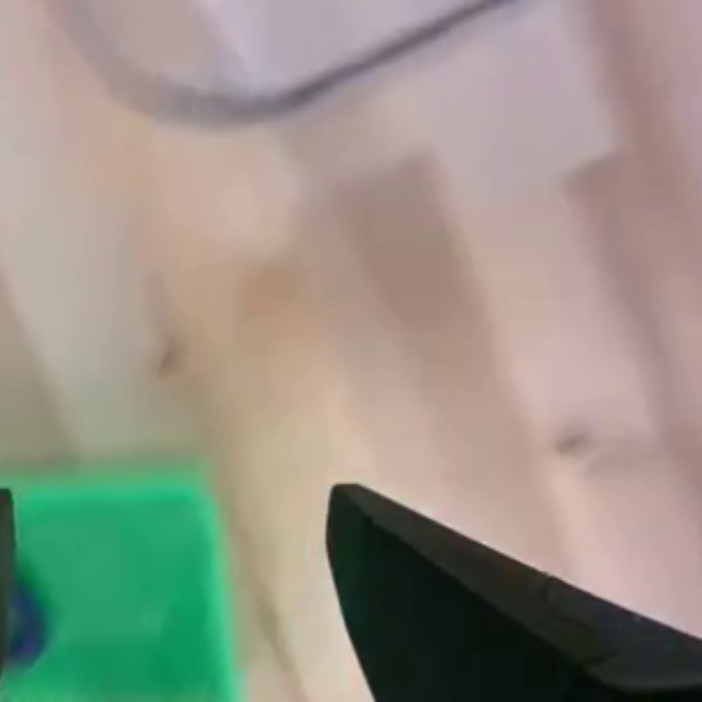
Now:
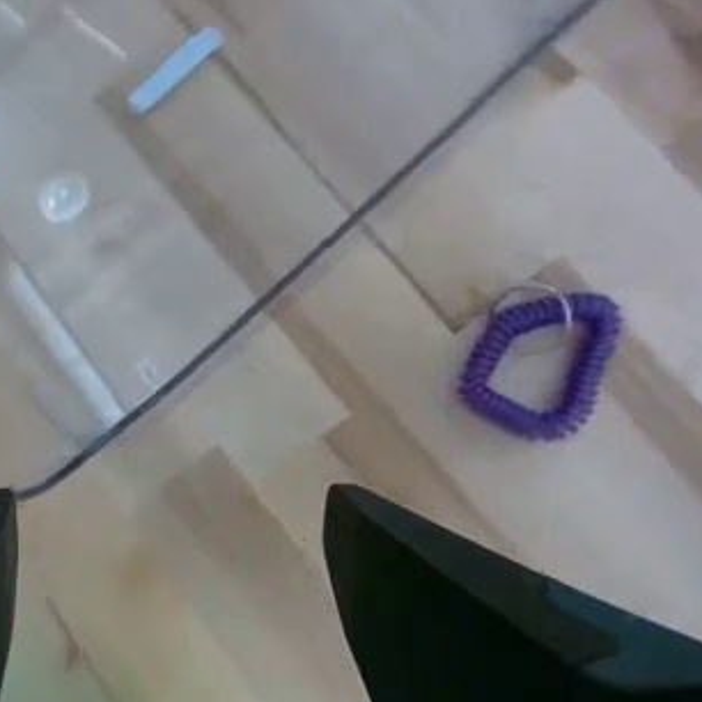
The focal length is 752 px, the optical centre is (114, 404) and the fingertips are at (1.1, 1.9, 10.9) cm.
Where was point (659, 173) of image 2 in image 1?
out of view
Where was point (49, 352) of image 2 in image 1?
out of view
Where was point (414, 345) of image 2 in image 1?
out of view
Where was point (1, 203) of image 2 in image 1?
out of view
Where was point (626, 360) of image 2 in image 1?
out of view
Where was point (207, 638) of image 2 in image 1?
[336, 379]
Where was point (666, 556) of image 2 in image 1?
out of view
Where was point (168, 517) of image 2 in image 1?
[332, 227]
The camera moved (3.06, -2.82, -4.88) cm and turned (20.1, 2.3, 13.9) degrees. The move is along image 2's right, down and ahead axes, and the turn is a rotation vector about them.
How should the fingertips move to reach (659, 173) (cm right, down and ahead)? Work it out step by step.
In image 1: out of view, so can't triangulate
Depth ≈ 24.4 cm
Right of the camera ≈ 18.0 cm
Down from the camera ≈ -7.6 cm
Offset = (right, down, depth) - fingertips = (18.0, -7.6, 24.4) - (1.1, 1.9, 10.9) = (16.9, -9.5, 13.5) cm
Between the fingers? no
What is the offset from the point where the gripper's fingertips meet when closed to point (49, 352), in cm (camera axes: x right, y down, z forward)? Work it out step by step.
In image 1: out of view, so can't triangulate
Depth ≈ 29.0 cm
Right of the camera = (x - centre x) * depth / focal length = (49 - 114) * 29.0 / 752 = -2.5 cm
Down from the camera = (y - centre y) * depth / focal length = (352 - 404) * 29.0 / 752 = -2.0 cm
Offset = (right, down, depth) - fingertips = (-2.5, -2.0, 29.0) - (1.1, 1.9, 10.9) = (-3.6, -3.9, 18.1) cm
Between the fingers? no
